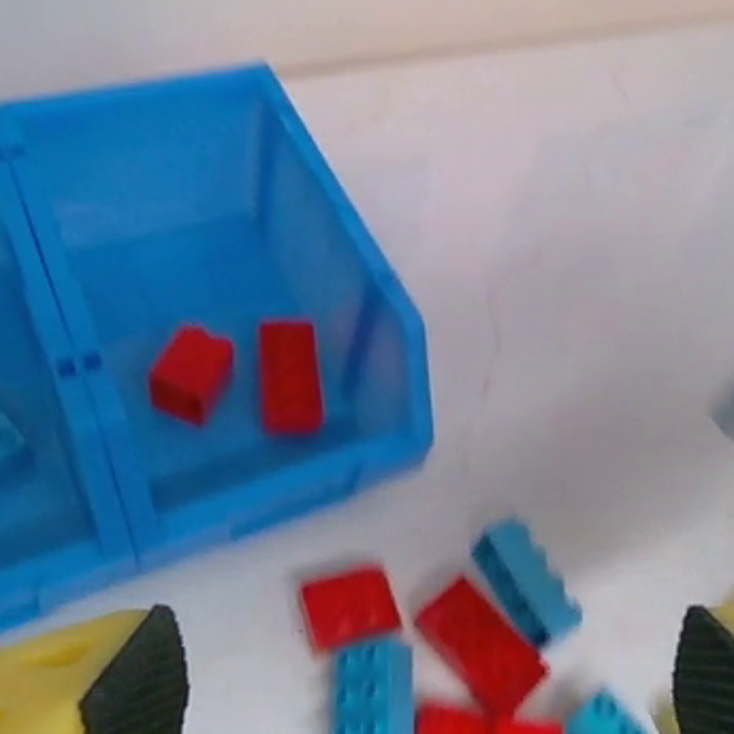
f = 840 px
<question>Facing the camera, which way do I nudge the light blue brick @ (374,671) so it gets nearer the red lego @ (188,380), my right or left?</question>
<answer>Right.</answer>
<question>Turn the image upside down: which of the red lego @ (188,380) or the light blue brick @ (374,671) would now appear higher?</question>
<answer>The light blue brick.</answer>
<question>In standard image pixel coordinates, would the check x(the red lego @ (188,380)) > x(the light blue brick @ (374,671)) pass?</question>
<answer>No.</answer>
